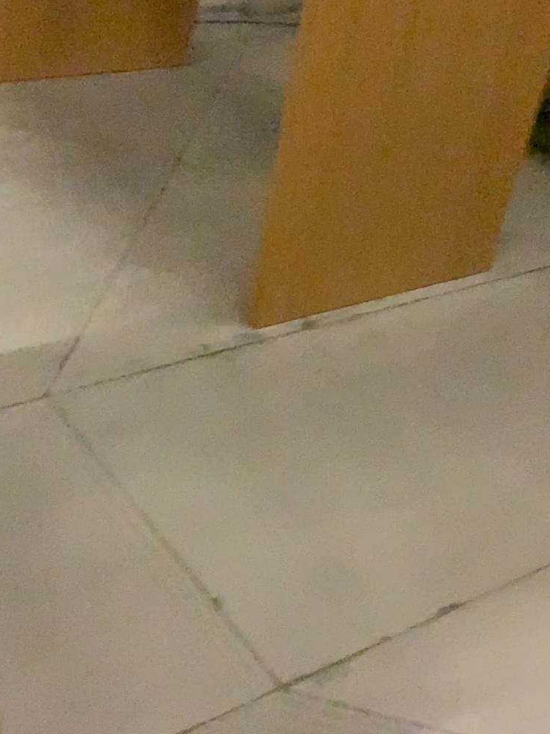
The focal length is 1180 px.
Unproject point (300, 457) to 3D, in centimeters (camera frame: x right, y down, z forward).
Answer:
(5, 18, 243)

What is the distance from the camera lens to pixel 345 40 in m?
2.46

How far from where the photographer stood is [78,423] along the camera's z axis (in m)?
2.39

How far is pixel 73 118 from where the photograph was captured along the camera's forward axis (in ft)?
12.0

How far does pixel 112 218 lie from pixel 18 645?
1.49 m

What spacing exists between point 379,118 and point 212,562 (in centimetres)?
111

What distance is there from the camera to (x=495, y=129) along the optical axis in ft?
9.63

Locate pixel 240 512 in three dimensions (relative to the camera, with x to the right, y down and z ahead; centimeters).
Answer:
(-7, 27, 226)

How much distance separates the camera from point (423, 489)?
2.40 metres

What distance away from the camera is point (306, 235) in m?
2.75

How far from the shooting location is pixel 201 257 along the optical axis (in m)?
3.05

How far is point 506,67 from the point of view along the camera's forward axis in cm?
284

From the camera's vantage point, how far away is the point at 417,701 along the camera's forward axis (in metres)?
1.96

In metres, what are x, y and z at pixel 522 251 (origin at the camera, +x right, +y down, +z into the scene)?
(0.71, -0.33, 3.36)
